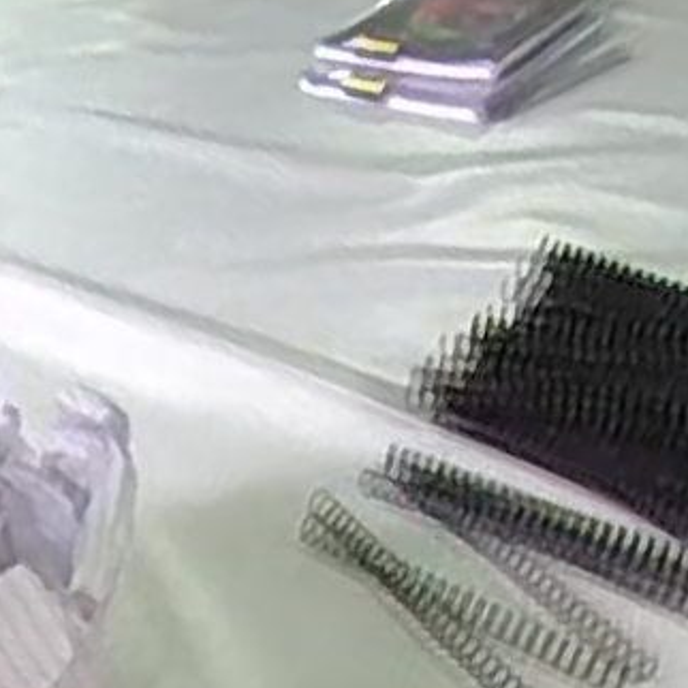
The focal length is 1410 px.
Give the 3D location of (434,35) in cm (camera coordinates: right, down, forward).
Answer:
(7.0, -23.8, 109.0)

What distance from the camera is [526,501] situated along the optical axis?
61.2cm

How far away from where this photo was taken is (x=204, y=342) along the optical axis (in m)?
0.732

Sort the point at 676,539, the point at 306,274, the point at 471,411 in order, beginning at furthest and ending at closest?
the point at 306,274 → the point at 471,411 → the point at 676,539

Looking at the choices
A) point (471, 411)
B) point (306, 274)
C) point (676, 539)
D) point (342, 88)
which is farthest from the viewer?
point (342, 88)

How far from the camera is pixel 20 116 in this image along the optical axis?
996 mm

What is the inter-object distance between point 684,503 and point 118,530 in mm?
260

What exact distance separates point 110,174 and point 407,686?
1.599ft

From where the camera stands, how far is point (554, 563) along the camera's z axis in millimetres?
584

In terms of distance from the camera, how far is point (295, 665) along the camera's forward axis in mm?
560

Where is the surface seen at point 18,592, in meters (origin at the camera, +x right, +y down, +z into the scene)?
(-0.098, 0.075, 0.420)

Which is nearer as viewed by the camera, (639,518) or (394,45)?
(639,518)

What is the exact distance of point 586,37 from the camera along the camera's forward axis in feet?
3.625

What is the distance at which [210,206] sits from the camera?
0.905 m

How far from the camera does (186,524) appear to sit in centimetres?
61.8

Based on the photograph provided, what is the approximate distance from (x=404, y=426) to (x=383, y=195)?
0.267 metres

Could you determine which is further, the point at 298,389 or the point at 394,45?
the point at 394,45

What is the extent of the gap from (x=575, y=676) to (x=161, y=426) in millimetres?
245

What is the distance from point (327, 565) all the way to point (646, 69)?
0.583 m

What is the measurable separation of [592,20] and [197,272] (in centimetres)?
45.0

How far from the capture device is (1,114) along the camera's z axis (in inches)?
39.73

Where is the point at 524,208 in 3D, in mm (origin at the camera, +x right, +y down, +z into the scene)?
(109, -82, 863)

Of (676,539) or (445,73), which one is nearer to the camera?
(676,539)
